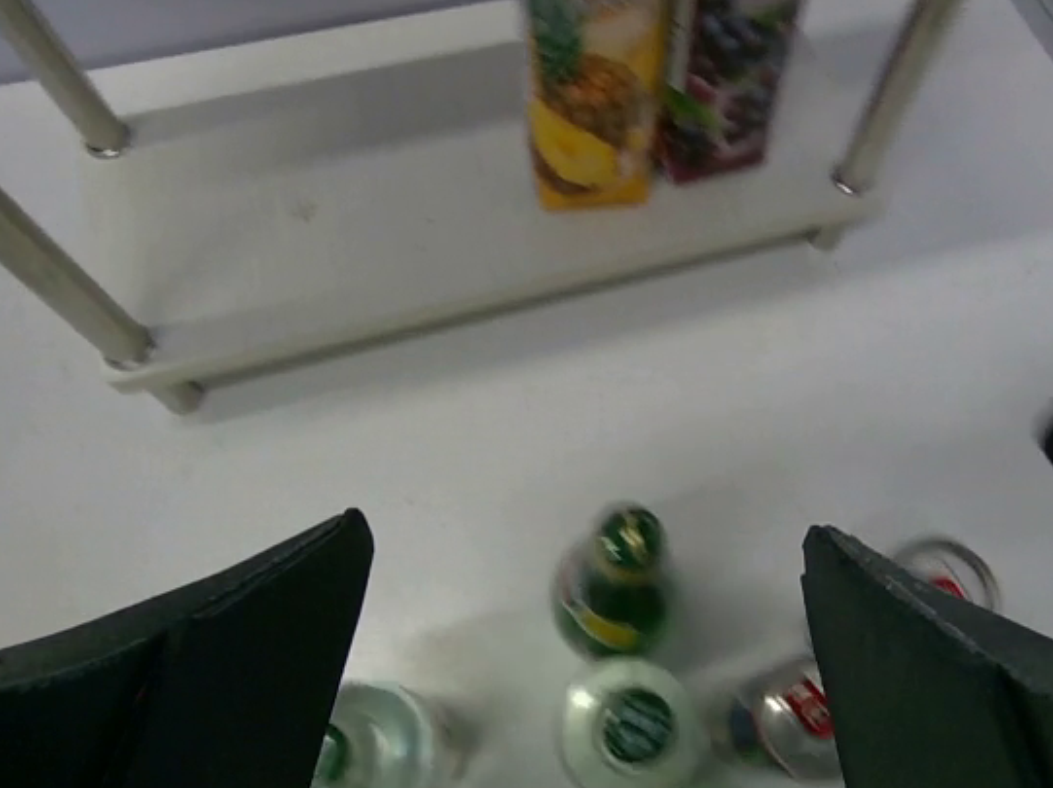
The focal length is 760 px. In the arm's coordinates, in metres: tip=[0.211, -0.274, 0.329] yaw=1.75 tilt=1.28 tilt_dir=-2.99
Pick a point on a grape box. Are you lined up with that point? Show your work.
Grape box: pixel (730, 20)
Where the gripper would land if it went straight down: (551, 691)
Gap right in the image ≈ 0.071 m
Gap up in the image ≈ 0.309 m
Image right, in the arm's axes = (cos(yaw), sin(yaw)) = (cos(1.75), sin(1.75)) = (-0.178, 0.984)
Image up, in the arm's axes = (-sin(yaw), cos(yaw)) = (-0.984, -0.178)
Move = gap right * image right + gap up * image up = 0.071 * (-0.178, 0.984) + 0.309 * (-0.984, -0.178) = (-0.317, 0.015) m
Goal = tip + move = (0.211, -0.274) + (-0.317, 0.015) = (-0.106, -0.259) m
Length of the move = sqrt((-0.317)^2 + 0.015^2) = 0.317 m
Lined up (within 0.02 m)? 0.317 >= 0.02, so no
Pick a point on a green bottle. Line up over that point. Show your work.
Green bottle: pixel (610, 588)
Where the gripper would land if it went straight down: (551, 691)
Gap right in the image ≈ 0.019 m
Gap up in the image ≈ 0.028 m
Image right, in the arm's axes = (cos(yaw), sin(yaw)) = (cos(1.75), sin(1.75)) = (-0.178, 0.984)
Image up, in the arm's axes = (-sin(yaw), cos(yaw)) = (-0.984, -0.178)
Move = gap right * image right + gap up * image up = 0.019 * (-0.178, 0.984) + 0.028 * (-0.984, -0.178) = (-0.031, 0.014) m
Goal = tip + move = (0.211, -0.274) + (-0.031, 0.014) = (0.180, -0.260) m
Length of the move = sqrt((-0.031)^2 + 0.014^2) = 0.034 m
Lined up before the move (within 0.02 m)? 0.034 >= 0.02, so no
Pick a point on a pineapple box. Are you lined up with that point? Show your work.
Pineapple box: pixel (598, 26)
Where the gripper would land if it went straight down: (551, 691)
Gap right in the image ≈ 0.004 m
Gap up in the image ≈ 0.280 m
Image right, in the arm's axes = (cos(yaw), sin(yaw)) = (cos(1.75), sin(1.75)) = (-0.178, 0.984)
Image up, in the arm's axes = (-sin(yaw), cos(yaw)) = (-0.984, -0.178)
Move = gap right * image right + gap up * image up = 0.004 * (-0.178, 0.984) + 0.280 * (-0.984, -0.178) = (-0.276, -0.046) m
Goal = tip + move = (0.211, -0.274) + (-0.276, -0.046) = (-0.065, -0.320) m
Length of the move = sqrt((-0.276)^2 + (-0.046)^2) = 0.280 m
Lined up (within 0.02 m)? 0.280 >= 0.02, so no
